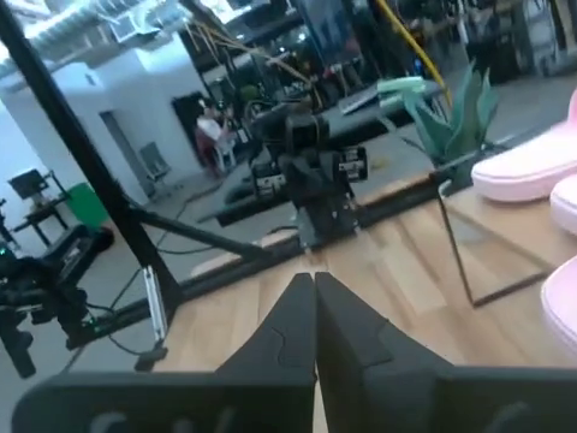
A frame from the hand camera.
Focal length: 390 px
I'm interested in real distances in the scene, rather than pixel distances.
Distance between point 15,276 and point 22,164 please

4.711 m

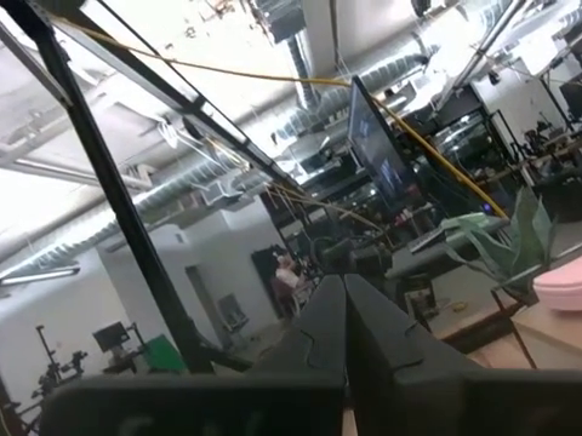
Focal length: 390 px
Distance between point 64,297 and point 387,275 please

4.881 m

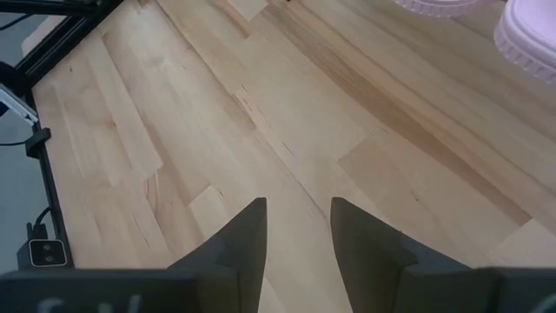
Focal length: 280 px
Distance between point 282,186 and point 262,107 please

0.114 m

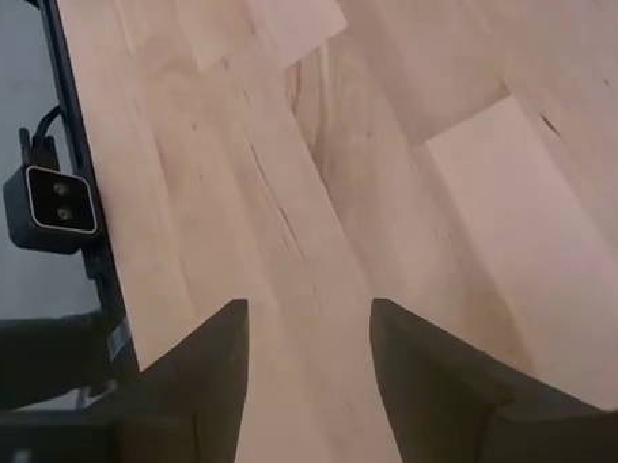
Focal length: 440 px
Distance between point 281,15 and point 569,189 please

0.176 m

